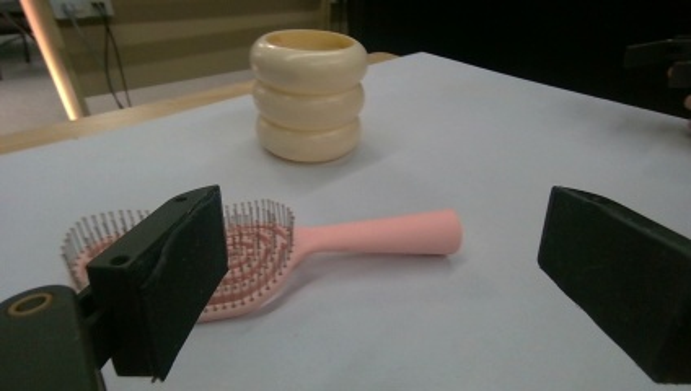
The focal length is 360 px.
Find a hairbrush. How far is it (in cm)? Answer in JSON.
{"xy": [269, 245], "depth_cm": 21.1}
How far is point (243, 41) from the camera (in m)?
1.563
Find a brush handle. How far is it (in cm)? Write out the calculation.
Pixel: (426, 232)
Opposite edges: (295, 235), (461, 231)
Apparent size = sqrt((461 - 295)^2 + (235 - 231)^2) = 166 px
Actual size ≈ 10.6 cm
Depth = focal length * actual size / apparent size = 360 * 10.6 / 166 = 23.0 cm
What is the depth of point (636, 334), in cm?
7.3
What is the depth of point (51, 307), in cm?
5.7
